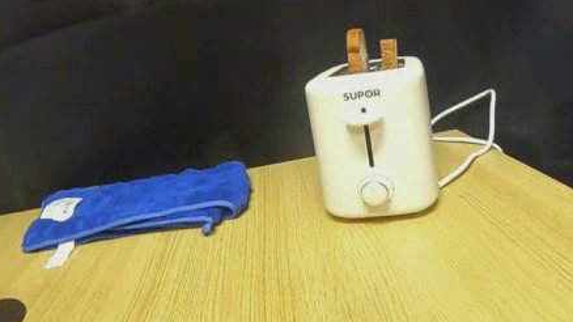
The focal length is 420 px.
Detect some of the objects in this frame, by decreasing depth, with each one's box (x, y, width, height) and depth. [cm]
blue towel: [22, 161, 228, 92]; 51.8 cm
white toaster: [305, 56, 133, 163]; 39.9 cm

